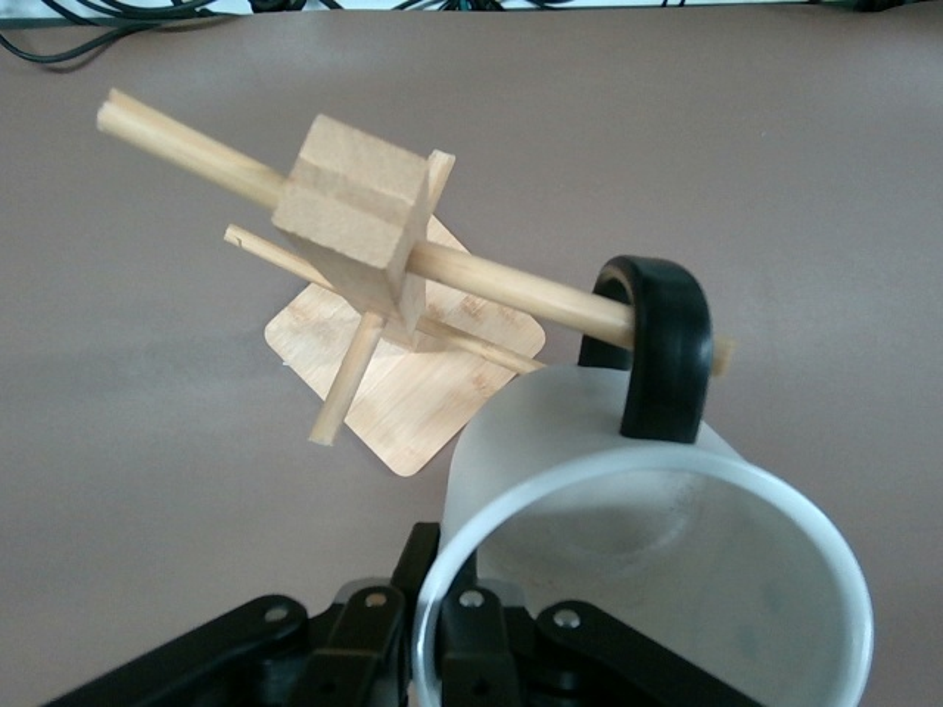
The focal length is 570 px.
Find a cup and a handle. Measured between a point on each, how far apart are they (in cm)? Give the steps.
Cup: pixel (659, 529), depth: about 18.7 cm
Handle: pixel (669, 361), depth: about 11.1 cm
Offset in the image plane: about 6.0 cm
Depth offset = 18.7 - 11.1 = 7.6 cm
Distance = sqrt(offset in the image plane^2 + depth offset^2) = sqrt(6.0^2 + 7.6^2) = 9.7 cm
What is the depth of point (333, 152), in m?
0.12
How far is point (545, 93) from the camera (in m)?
0.47
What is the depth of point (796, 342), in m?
0.48
